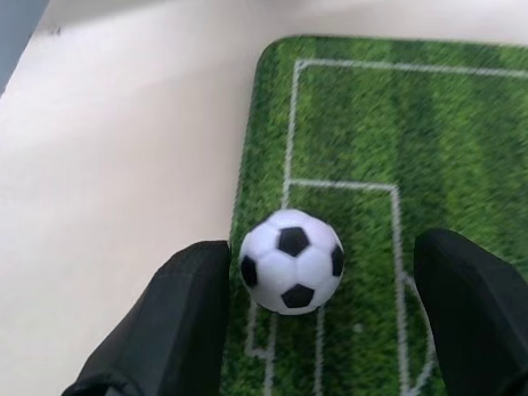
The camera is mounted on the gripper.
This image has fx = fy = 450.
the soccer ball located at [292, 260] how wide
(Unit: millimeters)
23 mm.

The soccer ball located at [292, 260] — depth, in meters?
0.094 m.

